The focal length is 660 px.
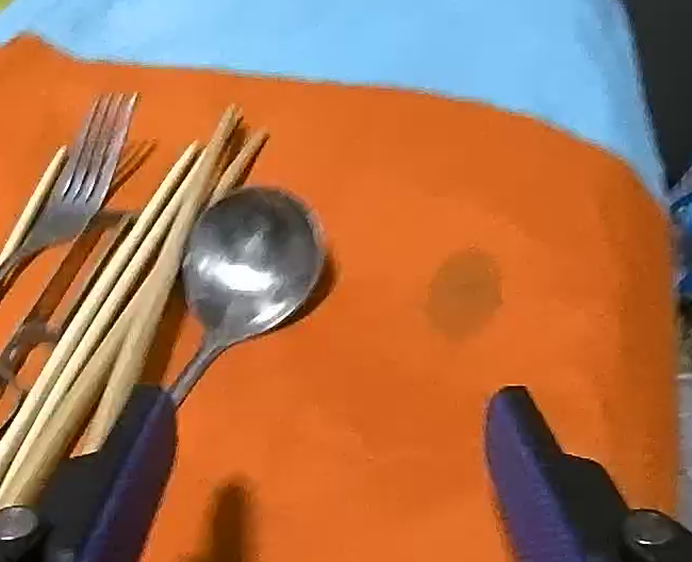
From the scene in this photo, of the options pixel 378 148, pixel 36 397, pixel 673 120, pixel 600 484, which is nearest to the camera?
pixel 600 484

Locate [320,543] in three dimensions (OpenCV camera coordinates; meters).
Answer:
(-0.005, 0.059, 0.138)

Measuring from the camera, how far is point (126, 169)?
0.236 metres

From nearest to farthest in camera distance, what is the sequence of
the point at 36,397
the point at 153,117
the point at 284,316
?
the point at 36,397 < the point at 284,316 < the point at 153,117

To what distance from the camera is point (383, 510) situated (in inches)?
5.66

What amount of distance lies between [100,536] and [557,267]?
153mm

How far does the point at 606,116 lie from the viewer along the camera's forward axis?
0.241 metres

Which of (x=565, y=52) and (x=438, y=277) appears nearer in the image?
(x=438, y=277)

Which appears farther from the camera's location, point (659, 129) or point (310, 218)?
point (659, 129)

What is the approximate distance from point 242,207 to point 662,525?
0.494 feet

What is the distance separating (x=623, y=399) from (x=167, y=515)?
119 millimetres

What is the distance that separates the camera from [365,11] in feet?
0.988

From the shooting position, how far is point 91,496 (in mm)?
85

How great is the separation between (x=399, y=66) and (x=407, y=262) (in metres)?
0.108

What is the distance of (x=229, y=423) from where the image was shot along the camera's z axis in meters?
0.162

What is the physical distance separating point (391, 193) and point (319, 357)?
67 millimetres

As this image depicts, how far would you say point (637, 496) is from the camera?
0.482 ft

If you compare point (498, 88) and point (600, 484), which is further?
point (498, 88)

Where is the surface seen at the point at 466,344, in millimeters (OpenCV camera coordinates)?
(33, 17, 175)

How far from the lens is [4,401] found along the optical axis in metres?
0.167

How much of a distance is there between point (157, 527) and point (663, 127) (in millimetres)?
1205

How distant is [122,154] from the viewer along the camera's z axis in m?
0.242

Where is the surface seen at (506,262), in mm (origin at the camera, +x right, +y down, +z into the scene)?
(48, -5, 194)
